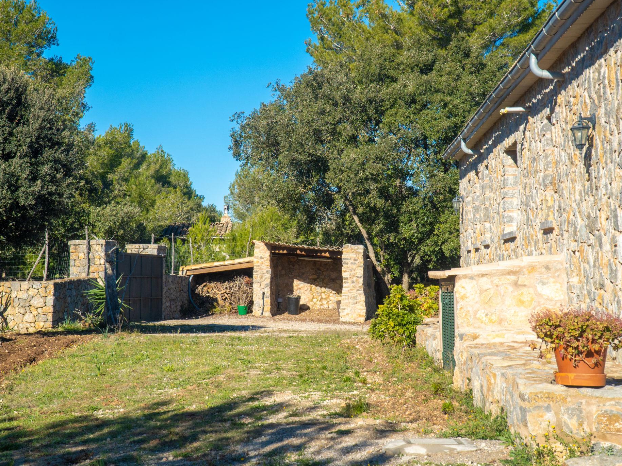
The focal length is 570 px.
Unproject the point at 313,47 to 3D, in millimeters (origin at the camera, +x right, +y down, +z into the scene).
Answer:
(114, -7889, 24207)

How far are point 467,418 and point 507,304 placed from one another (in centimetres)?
160

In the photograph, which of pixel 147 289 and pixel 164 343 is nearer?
pixel 164 343

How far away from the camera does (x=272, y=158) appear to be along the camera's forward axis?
69.3 ft

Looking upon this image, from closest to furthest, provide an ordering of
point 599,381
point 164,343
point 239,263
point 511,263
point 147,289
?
point 599,381, point 511,263, point 164,343, point 147,289, point 239,263

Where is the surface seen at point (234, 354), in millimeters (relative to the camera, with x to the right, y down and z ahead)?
(-1300, 2086, 9800)

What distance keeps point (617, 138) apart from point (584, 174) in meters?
0.85

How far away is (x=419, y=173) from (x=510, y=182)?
34.0ft

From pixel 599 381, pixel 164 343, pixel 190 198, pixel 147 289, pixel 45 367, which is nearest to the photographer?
pixel 599 381

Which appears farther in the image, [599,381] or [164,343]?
[164,343]

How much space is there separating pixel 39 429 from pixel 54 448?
2.24 ft

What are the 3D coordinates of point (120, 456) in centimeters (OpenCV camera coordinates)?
(-148, 175, 448)

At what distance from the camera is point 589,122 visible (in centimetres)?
564

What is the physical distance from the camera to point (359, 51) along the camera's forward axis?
21.9 m

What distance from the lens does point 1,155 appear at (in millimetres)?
10271

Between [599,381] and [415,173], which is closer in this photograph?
[599,381]

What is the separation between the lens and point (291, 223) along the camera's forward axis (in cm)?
2717

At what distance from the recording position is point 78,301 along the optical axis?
14.0 m

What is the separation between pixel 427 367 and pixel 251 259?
1393 centimetres

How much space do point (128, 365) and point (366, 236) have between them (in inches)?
525

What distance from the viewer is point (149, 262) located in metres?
18.3

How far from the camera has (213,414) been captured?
227 inches

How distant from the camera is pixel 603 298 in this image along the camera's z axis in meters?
5.45
